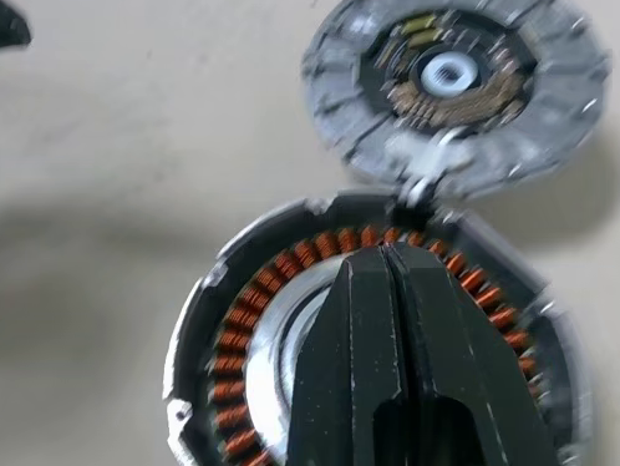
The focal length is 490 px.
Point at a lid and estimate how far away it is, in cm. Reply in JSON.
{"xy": [453, 76], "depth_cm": 15.3}
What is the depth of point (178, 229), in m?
0.16
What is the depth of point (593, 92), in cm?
14.5
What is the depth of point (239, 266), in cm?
12.7
